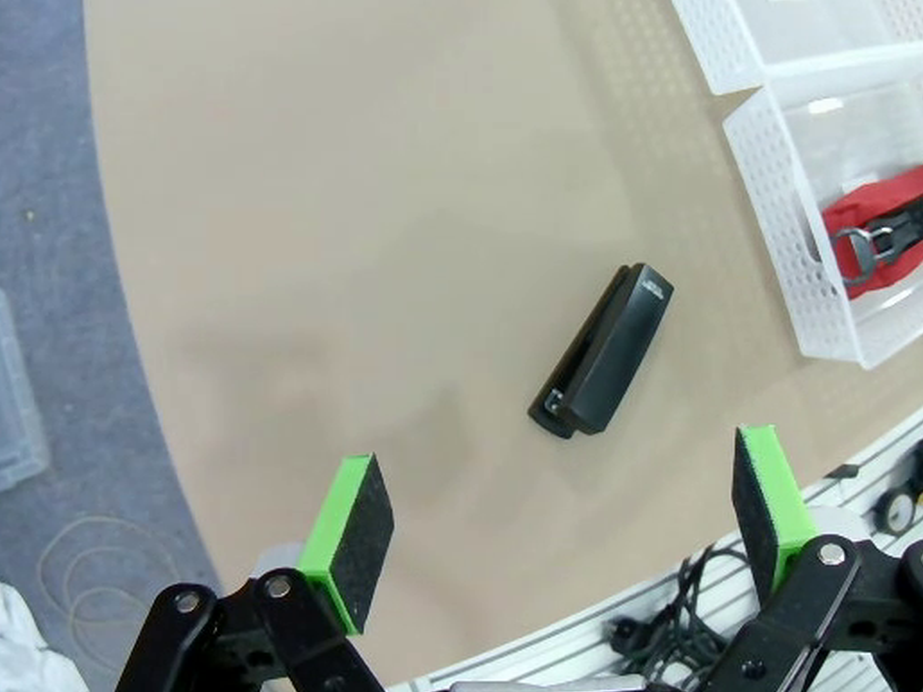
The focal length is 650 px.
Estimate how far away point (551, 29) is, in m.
0.45
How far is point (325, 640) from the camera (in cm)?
7.8
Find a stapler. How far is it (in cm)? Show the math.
Pixel: (604, 352)
Edges: (556, 435), (659, 275)
Size in the image = √((659 - 556)² + (435 - 275)²) = 190 px
True size ≈ 12.0 cm
Distance = focal length · true size / size in the image = 650 · 12.0 / 190 = 41.1 cm
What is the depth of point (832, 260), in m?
0.39
